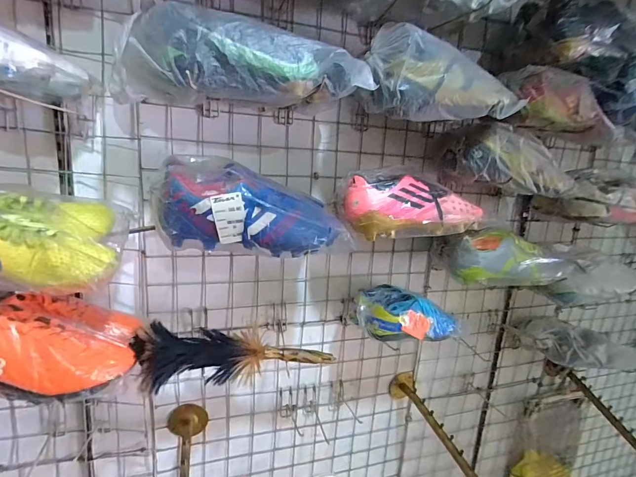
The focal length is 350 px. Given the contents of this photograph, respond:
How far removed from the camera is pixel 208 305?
67.7 cm

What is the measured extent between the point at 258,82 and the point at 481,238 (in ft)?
1.590

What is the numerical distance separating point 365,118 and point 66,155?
0.514m

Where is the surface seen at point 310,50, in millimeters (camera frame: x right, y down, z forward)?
(-9, -249, 463)

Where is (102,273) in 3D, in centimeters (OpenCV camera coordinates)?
(-25.8, 4.2, 42.0)

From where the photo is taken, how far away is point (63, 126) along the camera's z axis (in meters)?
0.535

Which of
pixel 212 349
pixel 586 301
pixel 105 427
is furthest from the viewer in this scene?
pixel 586 301

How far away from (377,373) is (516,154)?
56.0 centimetres

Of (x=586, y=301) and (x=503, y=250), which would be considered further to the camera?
(x=586, y=301)

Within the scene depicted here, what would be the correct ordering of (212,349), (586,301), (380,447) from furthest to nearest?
1. (380,447)
2. (586,301)
3. (212,349)

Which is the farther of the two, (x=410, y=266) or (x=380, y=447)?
(x=380, y=447)

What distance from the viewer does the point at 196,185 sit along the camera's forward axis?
492 mm

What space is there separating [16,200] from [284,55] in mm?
397

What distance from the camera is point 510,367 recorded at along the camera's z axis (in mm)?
972

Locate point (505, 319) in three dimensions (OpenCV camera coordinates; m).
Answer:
(0.502, 0.216, 0.941)

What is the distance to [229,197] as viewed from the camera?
1.503ft

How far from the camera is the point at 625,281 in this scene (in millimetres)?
749

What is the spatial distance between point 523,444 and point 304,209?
102.8 cm

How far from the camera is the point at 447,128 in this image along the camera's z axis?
28.55 inches

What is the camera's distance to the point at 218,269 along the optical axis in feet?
2.190

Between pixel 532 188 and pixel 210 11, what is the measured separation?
60.0 centimetres

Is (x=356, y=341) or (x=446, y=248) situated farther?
(x=356, y=341)

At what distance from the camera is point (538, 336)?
2.639 ft
